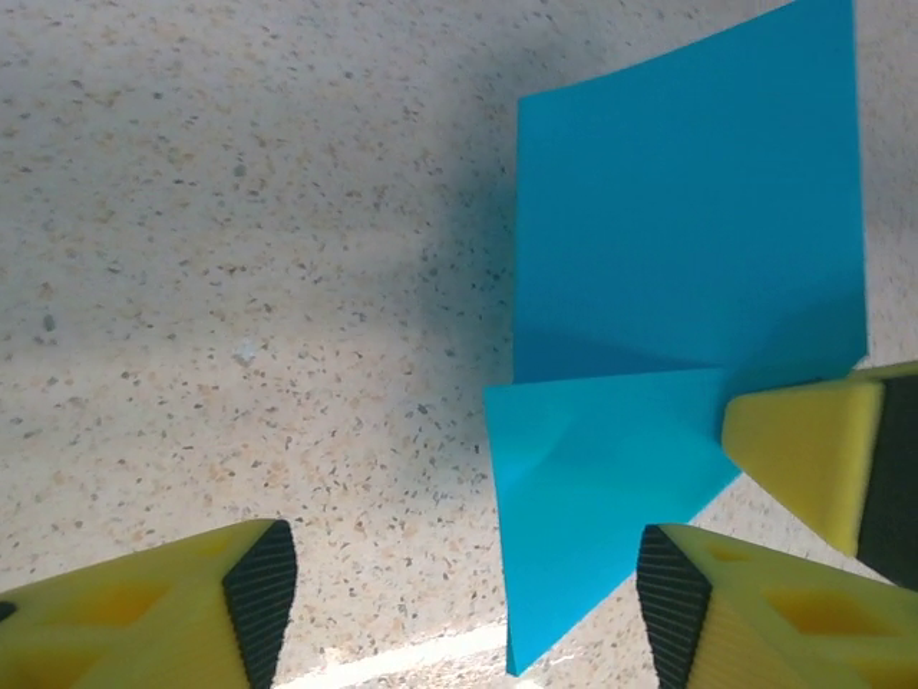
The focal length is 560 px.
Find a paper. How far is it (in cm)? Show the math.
Pixel: (690, 216)
Edge pixels: (515, 342), (865, 327)
Size in the image = √((865 - 515)² + (342 - 327)²) = 350 px
Real size ≈ 9.5 cm
Depth = focal length · real size / size in the image = 560 · 9.5 / 350 = 15.2 cm
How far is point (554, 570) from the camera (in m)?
0.158
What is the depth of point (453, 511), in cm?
23.2
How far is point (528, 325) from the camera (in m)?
0.186
